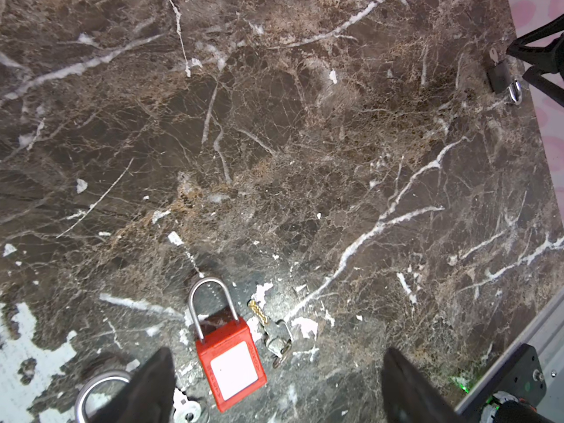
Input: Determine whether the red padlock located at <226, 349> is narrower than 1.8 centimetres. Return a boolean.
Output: False
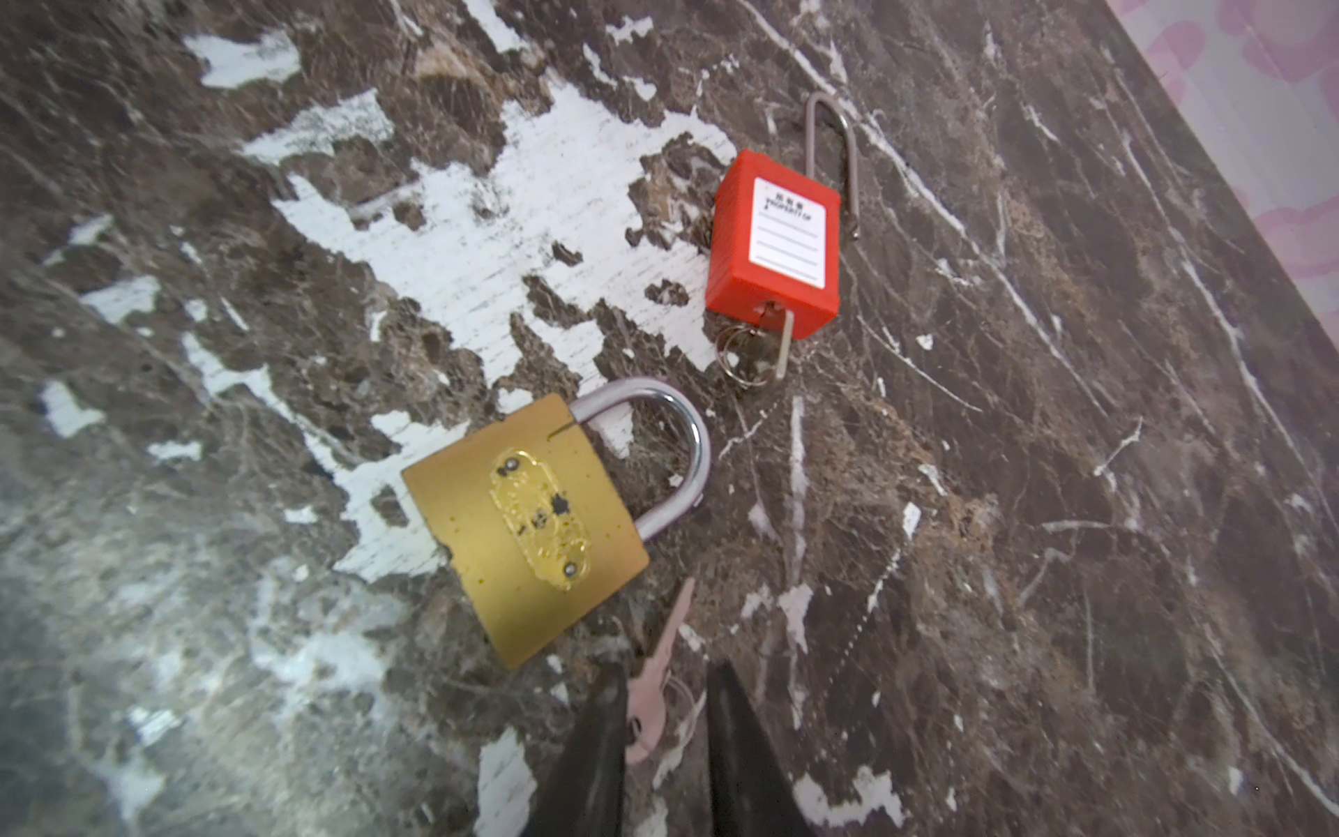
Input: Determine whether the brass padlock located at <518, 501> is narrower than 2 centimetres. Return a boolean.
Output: False
